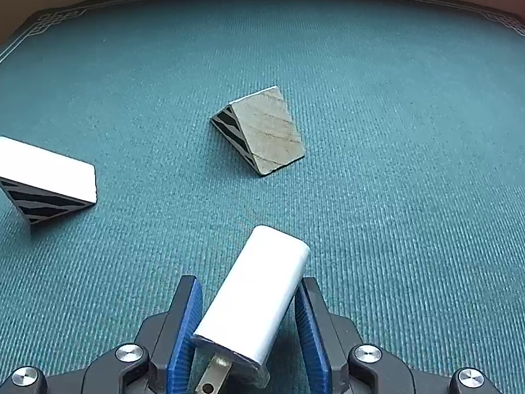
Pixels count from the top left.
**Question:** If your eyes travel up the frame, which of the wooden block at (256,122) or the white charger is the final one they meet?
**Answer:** The wooden block

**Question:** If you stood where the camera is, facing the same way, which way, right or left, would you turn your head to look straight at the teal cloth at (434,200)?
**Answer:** Right

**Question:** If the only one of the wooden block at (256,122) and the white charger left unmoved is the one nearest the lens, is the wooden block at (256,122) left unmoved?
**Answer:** No

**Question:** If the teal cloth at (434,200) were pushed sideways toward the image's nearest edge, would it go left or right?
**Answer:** Right

